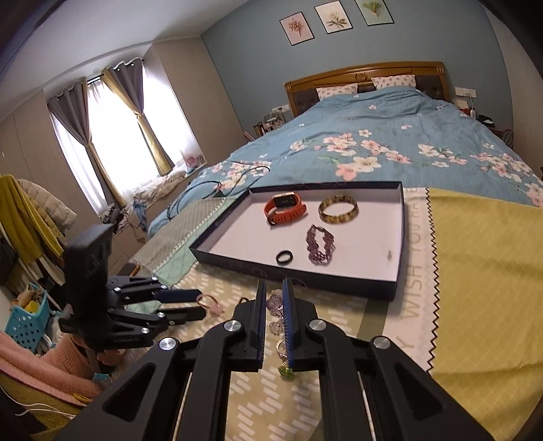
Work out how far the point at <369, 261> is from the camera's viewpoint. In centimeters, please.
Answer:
approximately 21.9 centimeters
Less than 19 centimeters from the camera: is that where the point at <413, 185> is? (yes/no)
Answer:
no
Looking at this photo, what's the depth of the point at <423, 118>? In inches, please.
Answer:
approximately 33.0 inches
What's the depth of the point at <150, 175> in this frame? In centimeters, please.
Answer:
approximately 224.6 centimeters
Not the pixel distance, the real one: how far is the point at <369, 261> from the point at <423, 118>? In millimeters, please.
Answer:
approximately 1227 millimeters
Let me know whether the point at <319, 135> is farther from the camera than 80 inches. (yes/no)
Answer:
no
